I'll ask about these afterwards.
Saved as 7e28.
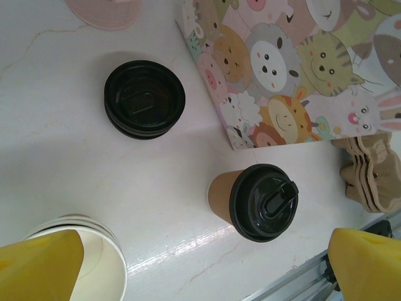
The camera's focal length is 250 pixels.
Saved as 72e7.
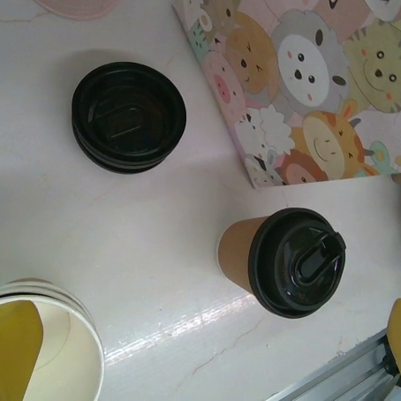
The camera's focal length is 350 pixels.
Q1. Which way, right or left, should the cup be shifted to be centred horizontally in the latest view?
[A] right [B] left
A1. [A]

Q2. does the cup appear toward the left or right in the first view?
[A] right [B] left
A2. [B]

